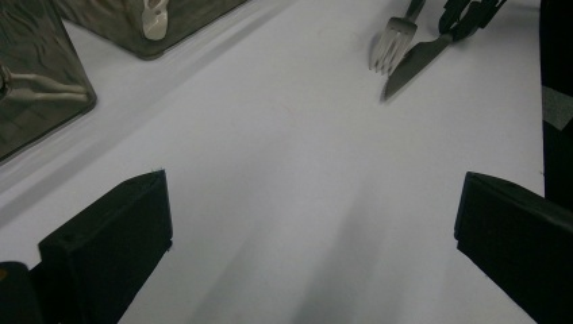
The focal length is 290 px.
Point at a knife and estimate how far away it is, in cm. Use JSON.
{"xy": [458, 27], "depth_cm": 26.9}
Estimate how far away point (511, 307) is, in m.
0.14
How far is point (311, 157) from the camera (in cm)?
17.3
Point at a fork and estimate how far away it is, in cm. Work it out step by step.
Position in the image: (396, 37)
Edges: (385, 28), (410, 41)
Size in the image = sqrt((410 - 385)^2 + (41 - 28)^2) = 28 px
Actual size: about 2.3 cm
Depth = focal length * actual size / size in the image = 290 * 2.3 / 28 = 23.8 cm
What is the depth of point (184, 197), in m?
0.15
